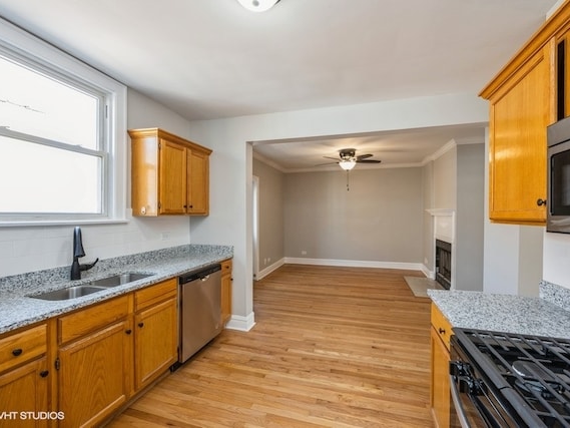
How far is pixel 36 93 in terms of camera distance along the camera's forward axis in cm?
208

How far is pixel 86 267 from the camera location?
2.21 meters

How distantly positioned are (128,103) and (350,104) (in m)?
2.32

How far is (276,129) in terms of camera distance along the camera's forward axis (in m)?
3.17

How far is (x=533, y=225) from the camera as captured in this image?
1268 mm

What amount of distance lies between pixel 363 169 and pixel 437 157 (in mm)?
1817

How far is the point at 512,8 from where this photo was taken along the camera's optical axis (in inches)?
58.5

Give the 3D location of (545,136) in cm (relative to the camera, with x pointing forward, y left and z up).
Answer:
(115, -123, 36)

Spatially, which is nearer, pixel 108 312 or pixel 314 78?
pixel 108 312

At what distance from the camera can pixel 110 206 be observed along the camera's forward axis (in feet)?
8.49

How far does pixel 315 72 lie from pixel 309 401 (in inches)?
107

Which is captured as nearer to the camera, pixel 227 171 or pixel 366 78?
pixel 366 78

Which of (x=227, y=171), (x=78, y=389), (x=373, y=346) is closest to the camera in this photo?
(x=78, y=389)

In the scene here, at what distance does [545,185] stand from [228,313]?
3139mm

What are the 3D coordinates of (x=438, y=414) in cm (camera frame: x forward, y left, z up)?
(155, -95, -124)

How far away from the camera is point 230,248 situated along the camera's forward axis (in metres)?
3.34

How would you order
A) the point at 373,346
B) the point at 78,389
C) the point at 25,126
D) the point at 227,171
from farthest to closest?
the point at 227,171 → the point at 373,346 → the point at 25,126 → the point at 78,389

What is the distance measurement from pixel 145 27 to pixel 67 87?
104cm

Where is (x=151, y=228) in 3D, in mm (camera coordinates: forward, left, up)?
(2978, 1484, -156)

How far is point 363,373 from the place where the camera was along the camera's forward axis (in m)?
2.34

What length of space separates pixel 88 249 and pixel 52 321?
0.99 metres

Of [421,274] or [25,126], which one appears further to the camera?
[421,274]

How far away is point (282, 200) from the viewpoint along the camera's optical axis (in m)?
7.19
